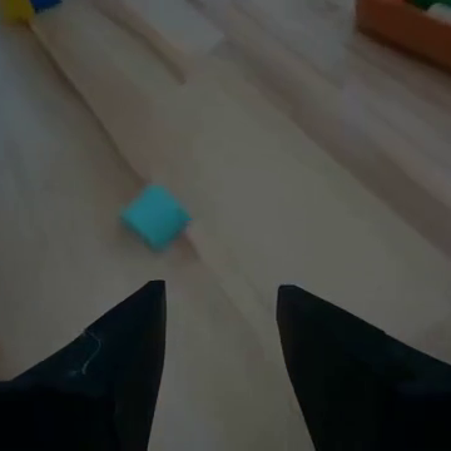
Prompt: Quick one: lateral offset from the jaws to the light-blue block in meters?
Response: left: 0.032 m

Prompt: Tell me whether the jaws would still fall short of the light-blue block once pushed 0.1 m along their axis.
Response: yes

